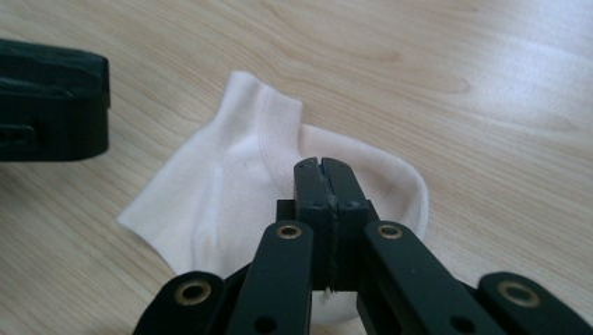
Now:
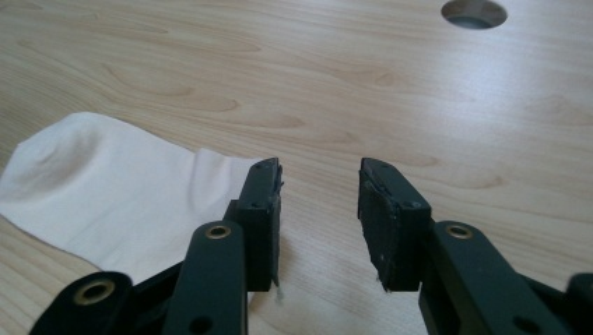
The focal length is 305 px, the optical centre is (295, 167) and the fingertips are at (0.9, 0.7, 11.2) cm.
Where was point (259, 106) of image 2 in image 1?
[503, 94]
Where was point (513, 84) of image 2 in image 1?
out of view
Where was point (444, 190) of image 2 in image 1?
out of view
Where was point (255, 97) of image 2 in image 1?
[492, 78]
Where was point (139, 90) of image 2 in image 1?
[322, 44]
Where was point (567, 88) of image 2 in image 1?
out of view
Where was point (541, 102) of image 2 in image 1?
out of view
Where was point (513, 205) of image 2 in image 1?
out of view
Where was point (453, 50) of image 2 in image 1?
out of view
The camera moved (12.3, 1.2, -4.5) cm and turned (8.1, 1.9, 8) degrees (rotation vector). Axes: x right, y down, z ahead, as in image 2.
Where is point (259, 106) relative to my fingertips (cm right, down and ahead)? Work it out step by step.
In image 1: (503, 94)
Lens distortion: small
Corrected for the turn = (503, 94) rotated by (-8.1, -1.9, -8) degrees = (474, 113)
Disparity in x = 474 - 259 = 215 px
Pixels from centre = 474 - 295 = 179 px
Depth = (focal length * move right - pixels from centre * move ahead) / disparity = (305 * 12.3 - 179 * (-4.5)) / 215 = (3751.5 - (-805.5)) / 215 = 4557 / 215 = 21.2 cm
Right of the camera = (x - centre x) * depth / focal length = (259 - 295) * 21.2 / 305 = -2.5 cm
Down from the camera = (y - centre y) * depth / focal length = (106 - 167) * 21.2 / 305 = -4.2 cm
From the fingertips = (right, down, depth) - fingertips = (-2.5, -4.2, 21.2) - (0.9, 0.7, 11.2) = (-3.4, -4.9, 10.0) cm
If I closed now, would that point be between the fingertips? no
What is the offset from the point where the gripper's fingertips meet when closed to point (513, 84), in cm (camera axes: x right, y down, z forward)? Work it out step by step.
In image 1: out of view, so can't triangulate
Depth ~ 19.9 cm
Right of the camera ~ 14.4 cm
Down from the camera ~ -5.5 cm
From the fingertips = (right, down, depth) - fingertips = (14.4, -5.5, 19.9) - (0.9, 0.7, 11.2) = (13.5, -6.2, 8.7) cm
If I closed now, would that point be between the fingertips? no
